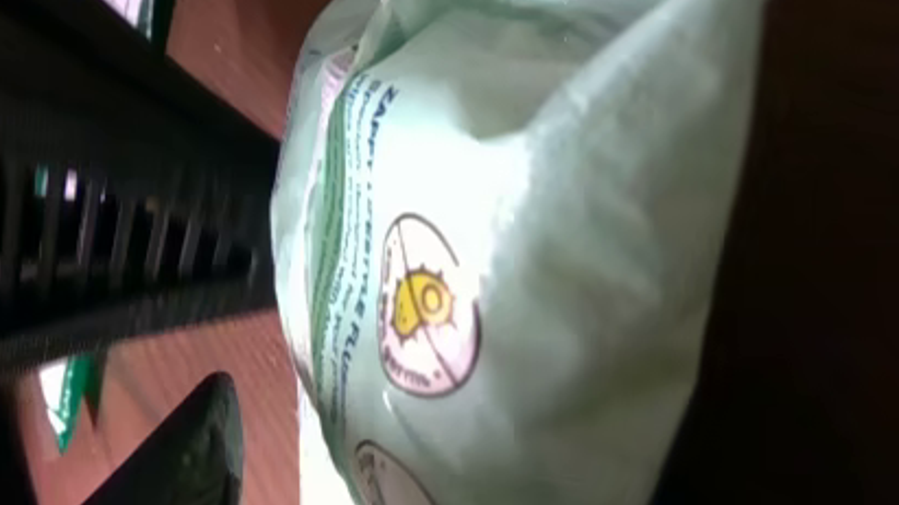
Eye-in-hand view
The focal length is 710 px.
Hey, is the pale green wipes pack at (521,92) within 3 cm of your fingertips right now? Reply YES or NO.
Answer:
NO
